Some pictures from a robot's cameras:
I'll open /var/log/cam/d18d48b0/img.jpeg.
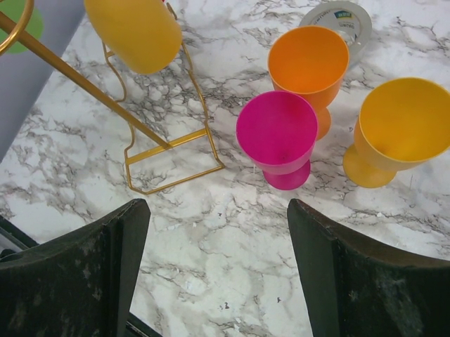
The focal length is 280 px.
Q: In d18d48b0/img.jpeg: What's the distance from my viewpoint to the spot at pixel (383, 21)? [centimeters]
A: 45.0
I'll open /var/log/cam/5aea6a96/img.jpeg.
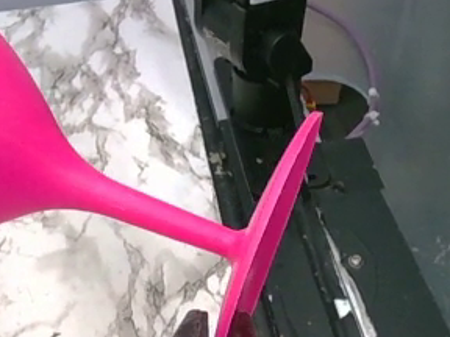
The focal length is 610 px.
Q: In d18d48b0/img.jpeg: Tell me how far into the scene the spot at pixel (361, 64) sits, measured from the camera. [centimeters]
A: 44.2
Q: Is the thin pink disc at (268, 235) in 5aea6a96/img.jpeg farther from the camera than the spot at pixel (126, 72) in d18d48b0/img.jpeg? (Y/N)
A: N
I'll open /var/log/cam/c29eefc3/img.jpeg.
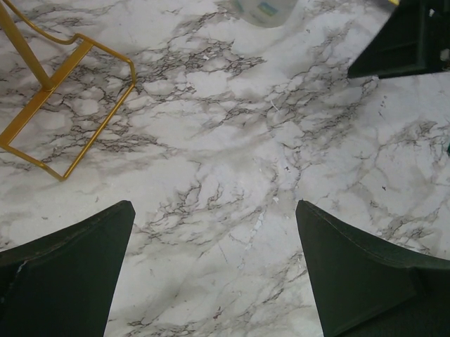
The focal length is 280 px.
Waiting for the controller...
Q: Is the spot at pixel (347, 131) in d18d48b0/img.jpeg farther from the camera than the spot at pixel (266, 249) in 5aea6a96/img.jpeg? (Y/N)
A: Y
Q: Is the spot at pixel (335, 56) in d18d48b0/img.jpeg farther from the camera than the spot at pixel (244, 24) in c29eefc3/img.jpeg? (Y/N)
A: N
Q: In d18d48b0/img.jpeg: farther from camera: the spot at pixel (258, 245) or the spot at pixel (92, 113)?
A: spot at pixel (92, 113)
